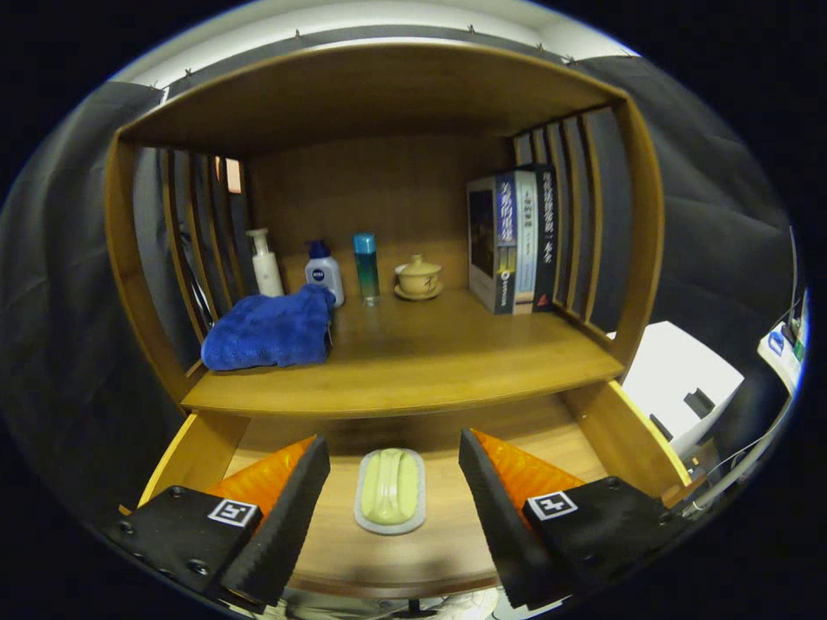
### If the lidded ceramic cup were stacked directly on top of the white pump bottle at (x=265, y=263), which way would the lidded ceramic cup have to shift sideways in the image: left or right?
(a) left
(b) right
a

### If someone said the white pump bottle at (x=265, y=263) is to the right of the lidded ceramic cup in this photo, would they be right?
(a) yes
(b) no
b

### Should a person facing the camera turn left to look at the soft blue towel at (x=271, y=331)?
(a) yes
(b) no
b

